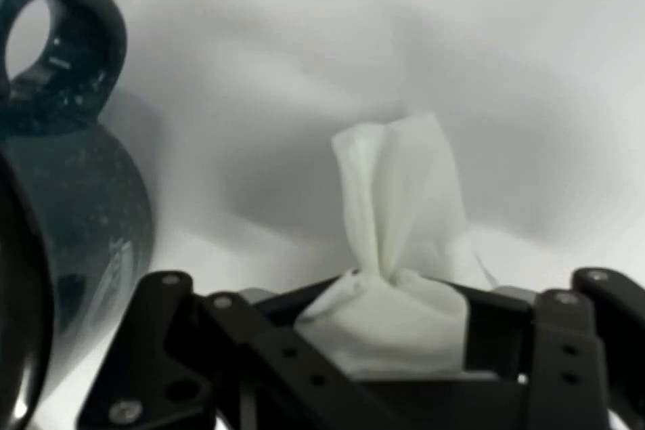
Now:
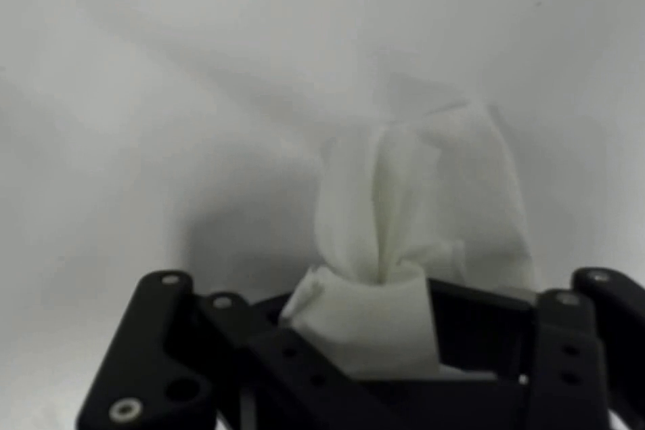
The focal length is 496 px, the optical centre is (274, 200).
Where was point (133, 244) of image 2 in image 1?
[488, 132]
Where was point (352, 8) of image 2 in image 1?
out of view
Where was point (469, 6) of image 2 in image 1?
out of view
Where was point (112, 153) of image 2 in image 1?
[471, 51]
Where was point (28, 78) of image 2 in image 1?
out of view
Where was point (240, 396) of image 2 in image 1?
on the gripper
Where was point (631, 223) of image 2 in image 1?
out of view
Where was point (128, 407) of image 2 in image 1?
on the gripper
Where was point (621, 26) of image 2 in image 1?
out of view
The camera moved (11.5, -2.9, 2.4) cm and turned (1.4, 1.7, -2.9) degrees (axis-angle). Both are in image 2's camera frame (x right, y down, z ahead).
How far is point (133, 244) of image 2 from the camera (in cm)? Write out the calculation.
Match in image 1: (488, 132)
Lens distortion: small
Without the rotation = (488, 132) rotated by (-1.4, -1.7, 2.9) degrees = (473, 155)
Disparity in x = 473 - 133 = 340 px
Pixels from centre = 473 - 274 = 199 px
Depth = (focal length * move right - pixels from centre * move ahead) / disparity = (496 * 11.5 - 199 * 2.4) / 340 = (5704 - 477.6) / 340 = 5226.4 / 340 = 15.4 cm
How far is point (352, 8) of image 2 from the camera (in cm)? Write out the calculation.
Match in image 1: out of view, so can't triangulate
Depth by eye ≈ 14.7 cm
